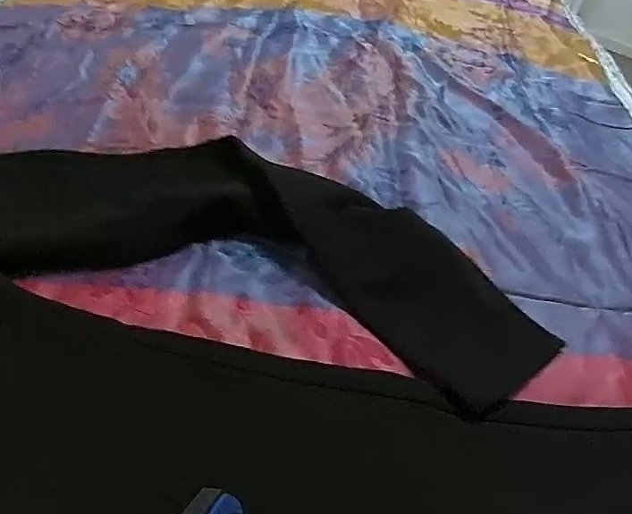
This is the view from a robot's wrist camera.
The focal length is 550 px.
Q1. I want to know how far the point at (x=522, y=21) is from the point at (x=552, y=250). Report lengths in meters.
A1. 0.807 meters

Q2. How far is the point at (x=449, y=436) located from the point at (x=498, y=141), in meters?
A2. 0.431 meters

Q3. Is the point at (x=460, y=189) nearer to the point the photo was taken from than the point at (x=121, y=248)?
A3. no

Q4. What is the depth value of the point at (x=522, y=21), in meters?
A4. 1.102 meters

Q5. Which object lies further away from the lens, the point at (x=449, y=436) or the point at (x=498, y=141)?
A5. the point at (x=498, y=141)

